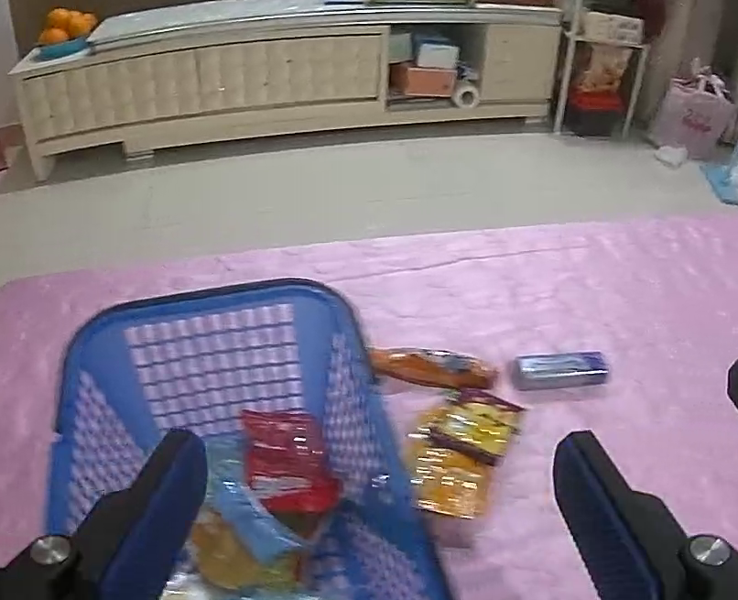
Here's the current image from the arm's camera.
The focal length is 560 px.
the blue plastic basket at (x=113, y=366) depth:
33.7 centimetres
distance from camera to the orange pack at (x=430, y=369):
45.4 centimetres
the yellow pack at (x=464, y=441) → the long cream cabinet at (x=277, y=82) length:
141.1 centimetres
farthest of the surface at (x=613, y=391) and the long cream cabinet at (x=277, y=82):
the long cream cabinet at (x=277, y=82)
nearer item, the yellow pack at (x=464, y=441) vs the small blue pack at (x=558, y=369):
the yellow pack
camera range to the surface at (x=2, y=261):
125.6 centimetres
